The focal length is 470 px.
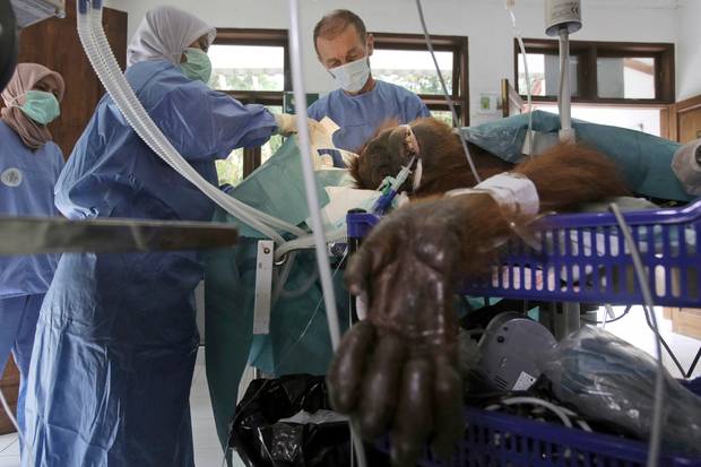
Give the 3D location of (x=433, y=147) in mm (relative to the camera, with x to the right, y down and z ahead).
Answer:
(162, -168, 911)

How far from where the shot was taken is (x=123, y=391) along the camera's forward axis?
95cm

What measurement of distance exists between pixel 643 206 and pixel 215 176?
0.94 metres

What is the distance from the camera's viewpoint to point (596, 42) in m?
3.45

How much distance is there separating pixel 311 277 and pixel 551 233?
0.55 metres

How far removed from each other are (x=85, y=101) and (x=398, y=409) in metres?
2.56

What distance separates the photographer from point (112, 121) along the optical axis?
1.06 metres

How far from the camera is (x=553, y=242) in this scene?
507mm

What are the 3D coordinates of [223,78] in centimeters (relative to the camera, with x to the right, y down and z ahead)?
(-89, -109, 327)

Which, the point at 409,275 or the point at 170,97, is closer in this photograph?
the point at 409,275

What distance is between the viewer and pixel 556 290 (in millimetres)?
498

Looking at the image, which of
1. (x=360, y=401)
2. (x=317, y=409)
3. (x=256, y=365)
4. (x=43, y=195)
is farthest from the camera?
(x=43, y=195)

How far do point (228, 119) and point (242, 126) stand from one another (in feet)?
0.12

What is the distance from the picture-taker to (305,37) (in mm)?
3025

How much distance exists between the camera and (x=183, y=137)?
3.44ft

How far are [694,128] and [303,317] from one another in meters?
3.54

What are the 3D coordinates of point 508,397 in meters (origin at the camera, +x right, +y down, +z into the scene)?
(0.19, 0.20, 0.57)

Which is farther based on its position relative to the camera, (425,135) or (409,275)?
(425,135)

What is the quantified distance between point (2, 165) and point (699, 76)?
418 centimetres

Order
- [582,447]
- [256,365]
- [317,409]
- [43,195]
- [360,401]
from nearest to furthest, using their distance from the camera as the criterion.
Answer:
1. [360,401]
2. [582,447]
3. [317,409]
4. [256,365]
5. [43,195]

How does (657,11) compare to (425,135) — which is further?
(657,11)

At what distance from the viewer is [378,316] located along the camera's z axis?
1.36ft

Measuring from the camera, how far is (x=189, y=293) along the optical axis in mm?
1080
